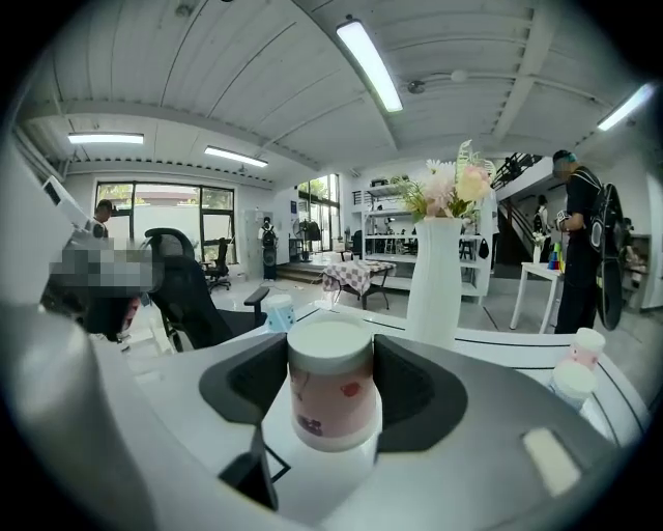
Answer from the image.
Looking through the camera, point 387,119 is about 6.3 feet away.
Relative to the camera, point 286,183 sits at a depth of 14.4 feet.
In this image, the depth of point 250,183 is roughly 13.1 feet.
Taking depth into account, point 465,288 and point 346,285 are 6.5 feet apart.
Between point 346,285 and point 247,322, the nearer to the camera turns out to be point 247,322.
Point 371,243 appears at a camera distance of 10.4 feet.
